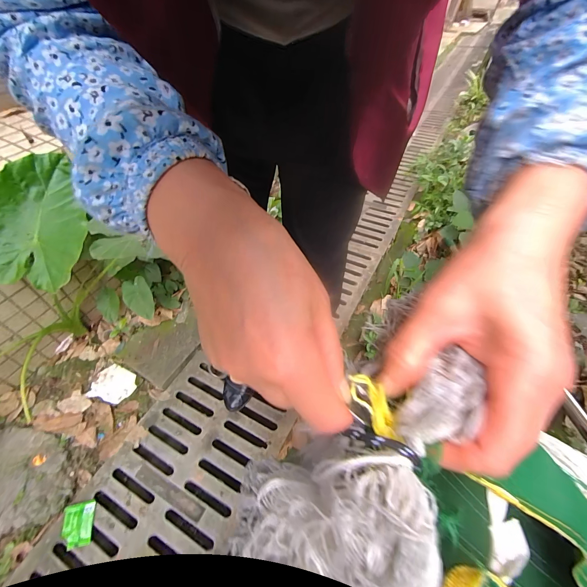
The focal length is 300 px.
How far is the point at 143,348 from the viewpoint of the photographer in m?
0.92

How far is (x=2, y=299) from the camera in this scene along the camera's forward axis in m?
0.71

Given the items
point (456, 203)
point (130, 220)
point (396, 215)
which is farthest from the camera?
point (396, 215)

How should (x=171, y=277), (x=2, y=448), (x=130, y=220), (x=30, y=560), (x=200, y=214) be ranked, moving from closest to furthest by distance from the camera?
(x=200, y=214)
(x=130, y=220)
(x=30, y=560)
(x=2, y=448)
(x=171, y=277)

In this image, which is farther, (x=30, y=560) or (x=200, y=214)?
(x=30, y=560)

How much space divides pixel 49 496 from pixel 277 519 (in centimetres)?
86.1

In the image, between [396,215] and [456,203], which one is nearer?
[456,203]

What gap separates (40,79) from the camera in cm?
18.2

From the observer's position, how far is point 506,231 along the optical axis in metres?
0.15

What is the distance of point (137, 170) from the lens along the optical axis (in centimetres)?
14.8

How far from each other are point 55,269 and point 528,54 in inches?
33.00

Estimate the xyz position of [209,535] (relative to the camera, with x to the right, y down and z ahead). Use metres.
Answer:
(-0.186, 0.532, 0.650)

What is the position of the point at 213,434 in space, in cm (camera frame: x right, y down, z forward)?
(-21.3, 37.7, 78.9)

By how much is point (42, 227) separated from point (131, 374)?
1.477 ft

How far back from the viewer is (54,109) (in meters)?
0.18

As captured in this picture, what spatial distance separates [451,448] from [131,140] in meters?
0.21

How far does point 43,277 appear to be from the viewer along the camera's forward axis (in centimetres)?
65.9

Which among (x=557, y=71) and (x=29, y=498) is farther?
(x=29, y=498)

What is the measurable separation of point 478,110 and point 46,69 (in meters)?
2.52

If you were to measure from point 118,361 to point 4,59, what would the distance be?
85.8 centimetres

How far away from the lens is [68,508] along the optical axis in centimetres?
67.2

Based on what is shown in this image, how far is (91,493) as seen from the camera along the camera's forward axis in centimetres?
70.3

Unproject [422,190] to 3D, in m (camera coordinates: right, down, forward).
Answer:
(0.624, -0.496, 1.427)
